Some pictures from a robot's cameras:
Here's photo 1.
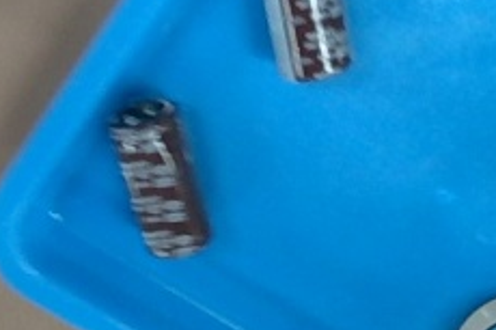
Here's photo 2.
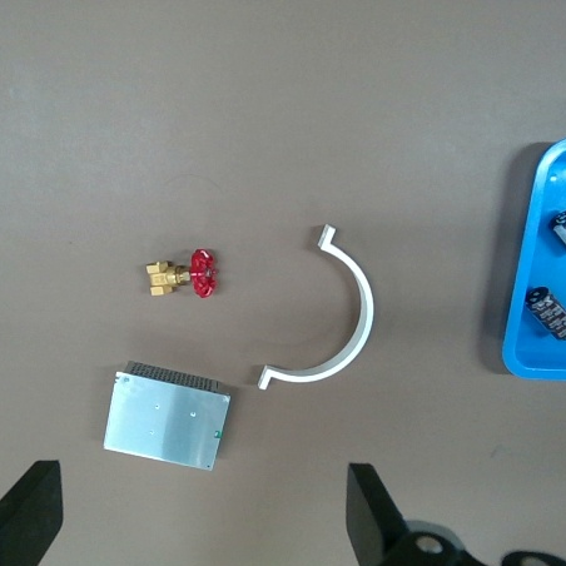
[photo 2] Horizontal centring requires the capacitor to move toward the left.
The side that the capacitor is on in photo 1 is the left.
